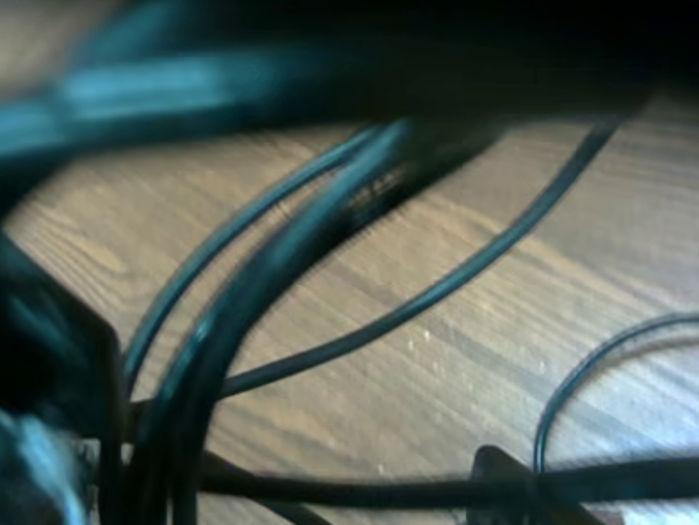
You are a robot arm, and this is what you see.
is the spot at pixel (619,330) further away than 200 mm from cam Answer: yes
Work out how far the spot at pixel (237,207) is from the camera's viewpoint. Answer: 45 cm
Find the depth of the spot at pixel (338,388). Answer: 35 cm
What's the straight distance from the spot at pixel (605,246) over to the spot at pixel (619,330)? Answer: 5 cm
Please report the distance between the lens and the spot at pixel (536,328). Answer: 33 cm
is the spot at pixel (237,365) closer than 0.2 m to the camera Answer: no
